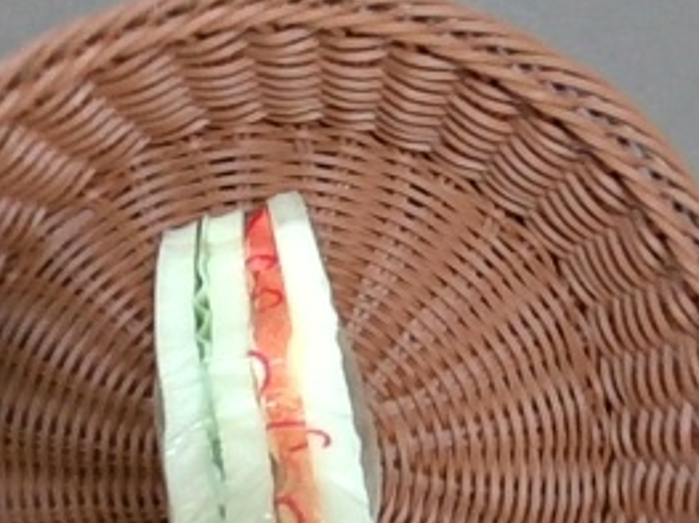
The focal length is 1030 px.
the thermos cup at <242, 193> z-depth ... no thermos cup visible
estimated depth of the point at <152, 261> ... 32.5 cm
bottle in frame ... no
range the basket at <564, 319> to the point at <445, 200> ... 5.5 cm
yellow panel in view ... no
